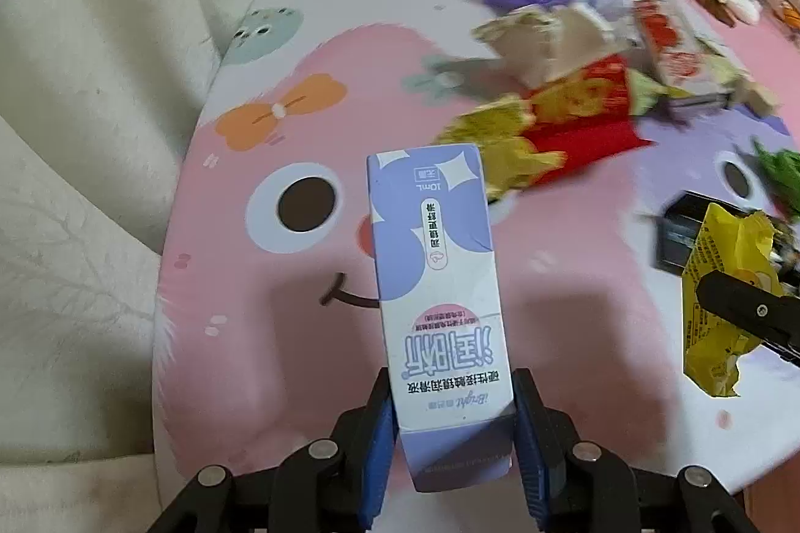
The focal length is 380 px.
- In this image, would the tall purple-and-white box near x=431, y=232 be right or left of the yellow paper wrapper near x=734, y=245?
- Left
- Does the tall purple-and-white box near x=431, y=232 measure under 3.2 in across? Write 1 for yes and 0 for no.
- 1
